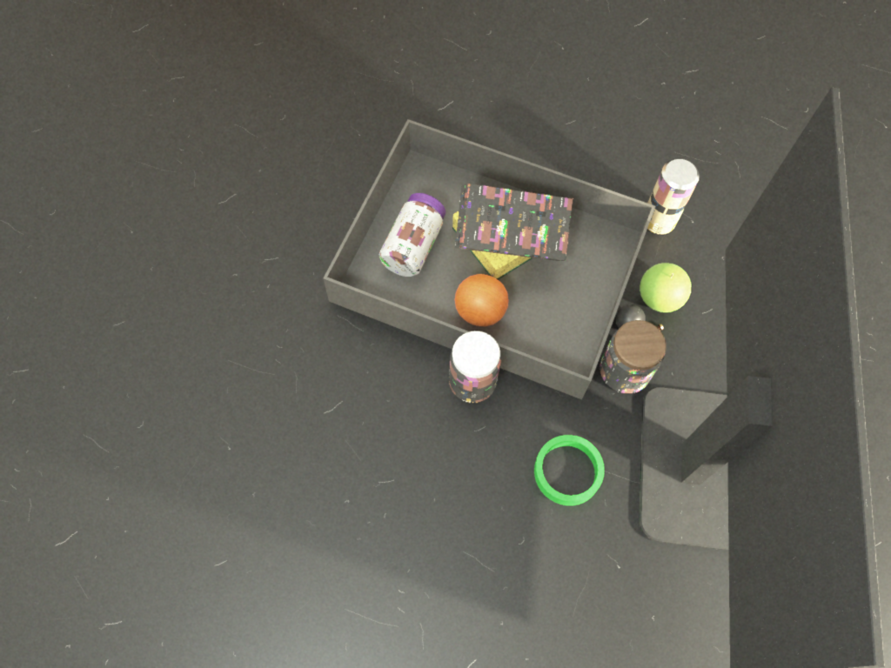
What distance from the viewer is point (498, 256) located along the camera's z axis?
1.260 m

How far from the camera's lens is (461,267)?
1298 mm

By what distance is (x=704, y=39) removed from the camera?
148.6 centimetres

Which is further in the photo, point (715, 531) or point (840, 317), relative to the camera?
point (715, 531)

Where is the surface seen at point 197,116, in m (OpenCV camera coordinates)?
(-0.408, -0.358, 1.405)

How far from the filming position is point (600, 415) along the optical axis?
121.0 centimetres

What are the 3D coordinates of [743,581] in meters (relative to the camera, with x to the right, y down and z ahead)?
(0.333, 0.277, 0.952)

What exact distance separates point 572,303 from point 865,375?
1.428 feet

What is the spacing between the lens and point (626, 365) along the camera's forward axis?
3.752 ft

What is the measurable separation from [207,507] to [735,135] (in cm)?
101.1

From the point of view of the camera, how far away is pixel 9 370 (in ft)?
4.014

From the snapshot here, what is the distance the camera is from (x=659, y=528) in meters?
1.138

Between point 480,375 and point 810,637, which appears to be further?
point 480,375

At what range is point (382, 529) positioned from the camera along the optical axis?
1142mm

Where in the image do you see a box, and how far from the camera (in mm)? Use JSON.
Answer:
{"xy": [513, 223], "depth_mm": 1219}

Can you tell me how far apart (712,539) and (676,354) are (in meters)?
0.270

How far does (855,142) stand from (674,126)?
298mm

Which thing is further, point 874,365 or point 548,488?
point 874,365
